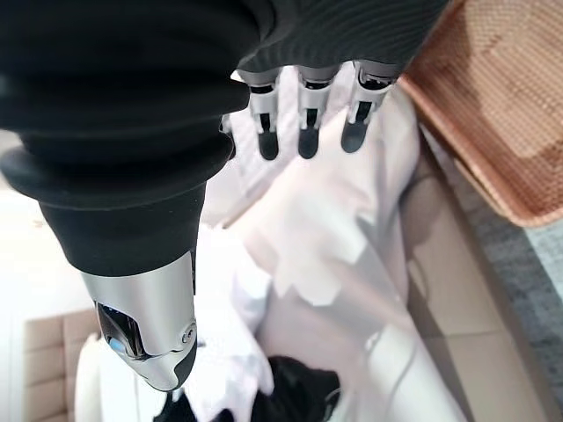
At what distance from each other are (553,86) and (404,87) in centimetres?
18.5

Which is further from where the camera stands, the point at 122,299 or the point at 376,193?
the point at 376,193

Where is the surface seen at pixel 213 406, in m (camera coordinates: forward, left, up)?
(0.328, 0.068, -0.219)

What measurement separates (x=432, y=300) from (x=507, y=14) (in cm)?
42.8

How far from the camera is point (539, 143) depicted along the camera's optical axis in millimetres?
368

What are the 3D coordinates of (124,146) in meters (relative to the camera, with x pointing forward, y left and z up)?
(0.049, 0.026, 0.014)

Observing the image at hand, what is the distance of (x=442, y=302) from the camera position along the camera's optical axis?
0.370 meters

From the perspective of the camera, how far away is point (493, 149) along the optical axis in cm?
40.7

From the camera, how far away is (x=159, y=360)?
7.7cm

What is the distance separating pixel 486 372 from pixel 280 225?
317 millimetres

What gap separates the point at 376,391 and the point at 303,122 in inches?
13.38

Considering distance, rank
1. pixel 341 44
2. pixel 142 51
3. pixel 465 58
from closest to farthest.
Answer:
pixel 142 51 → pixel 341 44 → pixel 465 58

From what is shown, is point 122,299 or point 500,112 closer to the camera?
point 122,299

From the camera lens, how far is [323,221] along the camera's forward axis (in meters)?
0.387

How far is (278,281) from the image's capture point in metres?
0.376

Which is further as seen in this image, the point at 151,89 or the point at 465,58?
the point at 465,58

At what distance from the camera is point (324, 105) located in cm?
14.2

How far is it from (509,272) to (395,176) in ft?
0.985

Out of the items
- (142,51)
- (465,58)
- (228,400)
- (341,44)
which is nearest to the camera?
(142,51)

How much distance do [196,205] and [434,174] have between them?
1.454 feet

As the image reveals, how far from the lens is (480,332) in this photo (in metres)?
0.345

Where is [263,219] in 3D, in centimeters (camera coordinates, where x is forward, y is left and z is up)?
(42.6, 1.0, 0.7)

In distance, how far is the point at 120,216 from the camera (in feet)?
0.176
